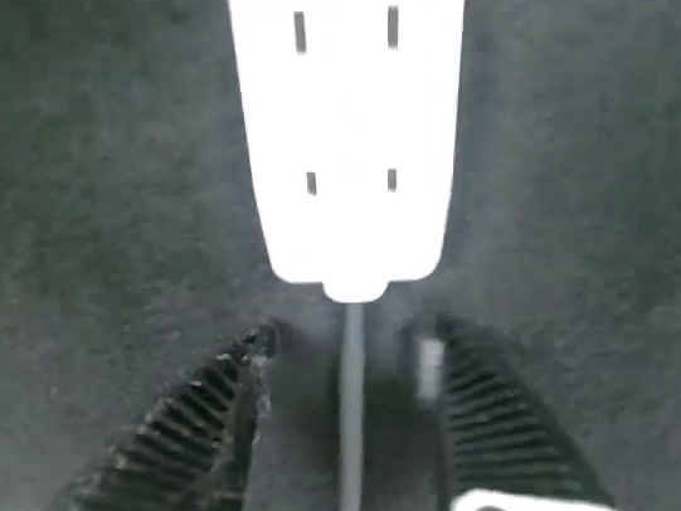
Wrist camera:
Quick one: the spot at pixel [349, 485] nearer the lens than the white outlet socket at [345, 122]? Answer yes or no.
No

Quick one: the spot at pixel [0, 337] nearer the lens than the spot at pixel [238, 434]? Answer yes or no.
No

Quick one: the spot at pixel [628, 257] nearer the lens than the spot at pixel [495, 5]? Answer yes or no.
No

Quick one: the spot at pixel [554, 332] nearer the lens than the spot at pixel [168, 76]? Answer yes or no.
No

Between the white outlet socket at [345, 122] and the spot at pixel [554, 332], how far is it in mm? No need to be exact.
64 millimeters

Compute the norm of the vector from the spot at pixel [495, 5] to the spot at pixel [349, 485]. In mm, please. No need to be exact.
110 millimeters

